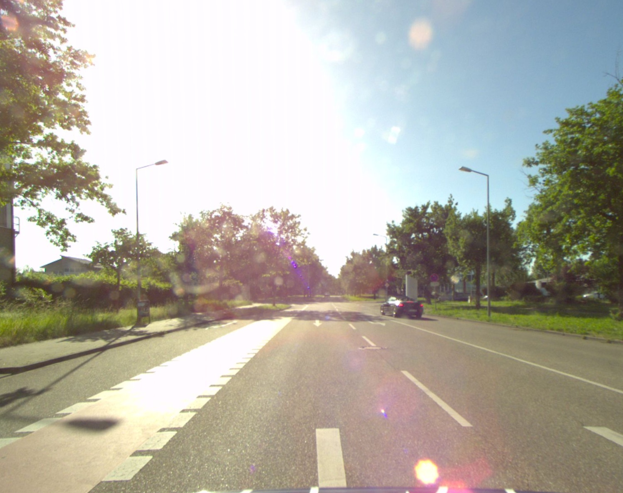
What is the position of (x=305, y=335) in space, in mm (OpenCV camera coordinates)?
(-214, 3484, 14473)

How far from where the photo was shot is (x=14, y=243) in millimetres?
25818

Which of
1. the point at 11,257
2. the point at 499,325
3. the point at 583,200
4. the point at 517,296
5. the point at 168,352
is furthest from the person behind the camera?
the point at 517,296

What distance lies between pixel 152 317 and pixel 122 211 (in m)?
8.25

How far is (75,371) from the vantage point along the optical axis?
8.81m

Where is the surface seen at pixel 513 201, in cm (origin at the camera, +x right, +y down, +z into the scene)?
(1386, -298, 2652)

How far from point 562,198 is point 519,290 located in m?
28.6

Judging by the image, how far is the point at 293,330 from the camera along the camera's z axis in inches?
656

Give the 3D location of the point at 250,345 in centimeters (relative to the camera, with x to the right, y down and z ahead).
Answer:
(-201, 327, 1223)

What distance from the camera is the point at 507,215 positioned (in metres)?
26.1

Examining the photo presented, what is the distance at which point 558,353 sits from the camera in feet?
33.5

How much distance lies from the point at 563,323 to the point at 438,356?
32.5 ft

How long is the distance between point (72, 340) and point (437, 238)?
31.0 m

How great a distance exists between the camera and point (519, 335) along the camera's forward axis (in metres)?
14.7

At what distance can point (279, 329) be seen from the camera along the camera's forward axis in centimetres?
1747

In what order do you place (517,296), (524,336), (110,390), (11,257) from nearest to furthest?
1. (110,390)
2. (524,336)
3. (11,257)
4. (517,296)

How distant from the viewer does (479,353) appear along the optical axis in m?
9.98

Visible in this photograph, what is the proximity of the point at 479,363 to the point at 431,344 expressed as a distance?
3.17m

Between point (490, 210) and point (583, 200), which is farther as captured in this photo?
point (490, 210)

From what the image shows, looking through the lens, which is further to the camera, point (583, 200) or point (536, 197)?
point (536, 197)

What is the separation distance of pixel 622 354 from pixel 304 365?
9041mm

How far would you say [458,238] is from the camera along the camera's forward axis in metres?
28.8

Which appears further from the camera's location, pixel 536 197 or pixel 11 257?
pixel 11 257
